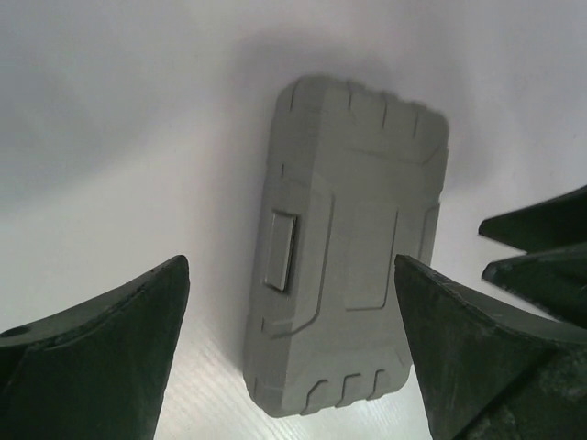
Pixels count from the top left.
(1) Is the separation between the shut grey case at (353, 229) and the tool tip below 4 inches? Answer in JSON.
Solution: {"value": true}
